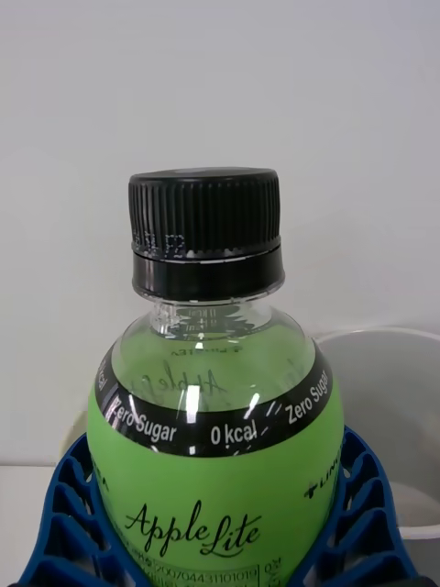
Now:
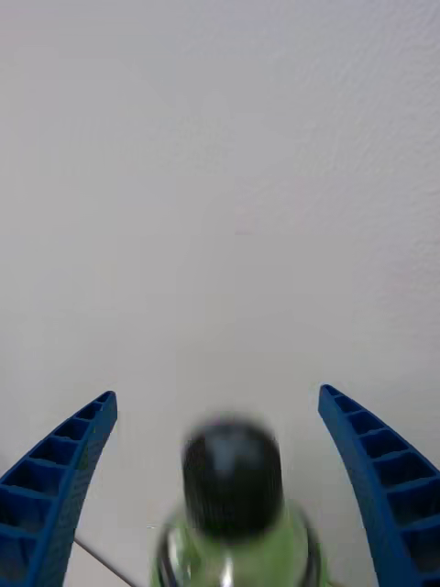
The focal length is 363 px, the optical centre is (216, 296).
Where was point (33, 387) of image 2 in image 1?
out of view
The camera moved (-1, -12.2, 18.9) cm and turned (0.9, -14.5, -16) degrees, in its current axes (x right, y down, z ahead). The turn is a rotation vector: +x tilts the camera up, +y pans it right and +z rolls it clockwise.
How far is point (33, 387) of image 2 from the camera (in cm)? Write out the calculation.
Same point in image 1: out of view, so can't triangulate
Depth by eye ≈ 46.5 cm
